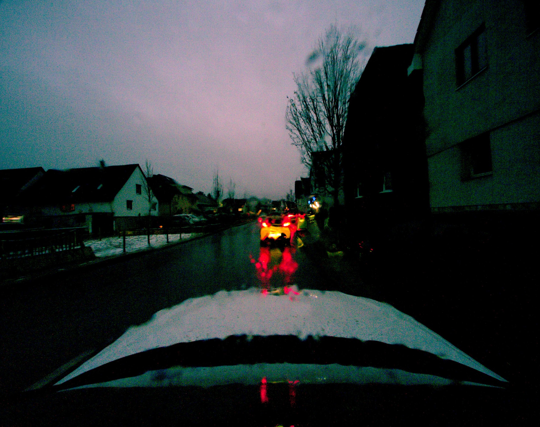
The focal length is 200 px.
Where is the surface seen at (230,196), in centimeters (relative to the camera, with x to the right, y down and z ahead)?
(-634, -228, 2966)

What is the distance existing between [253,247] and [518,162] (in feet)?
27.8

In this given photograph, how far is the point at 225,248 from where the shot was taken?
8999 mm

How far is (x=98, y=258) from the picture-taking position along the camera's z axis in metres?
6.74

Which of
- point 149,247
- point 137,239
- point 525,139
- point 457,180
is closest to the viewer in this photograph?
point 525,139

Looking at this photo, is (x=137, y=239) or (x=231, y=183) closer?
(x=137, y=239)

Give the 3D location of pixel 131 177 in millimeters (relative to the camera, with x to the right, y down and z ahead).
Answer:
(-20216, -4900, 28703)

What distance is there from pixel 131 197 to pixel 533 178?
3530cm

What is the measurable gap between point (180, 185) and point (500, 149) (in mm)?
54560

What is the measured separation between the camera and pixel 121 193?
2687cm

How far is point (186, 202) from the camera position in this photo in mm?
49678

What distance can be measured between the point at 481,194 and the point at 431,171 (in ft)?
7.14

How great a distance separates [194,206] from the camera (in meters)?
55.9

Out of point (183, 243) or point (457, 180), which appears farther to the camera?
point (183, 243)

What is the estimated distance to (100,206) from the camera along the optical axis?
2585 cm

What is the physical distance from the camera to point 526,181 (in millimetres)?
4584

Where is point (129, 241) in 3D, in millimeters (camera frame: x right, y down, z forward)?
(-9098, 1805, 12754)

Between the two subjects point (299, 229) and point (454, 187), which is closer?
point (454, 187)

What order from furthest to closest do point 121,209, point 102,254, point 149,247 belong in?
point 121,209
point 149,247
point 102,254

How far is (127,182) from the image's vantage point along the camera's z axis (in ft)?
91.5

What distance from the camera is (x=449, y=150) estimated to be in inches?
264

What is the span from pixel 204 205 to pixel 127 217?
46136 mm

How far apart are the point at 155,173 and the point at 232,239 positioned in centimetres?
1104
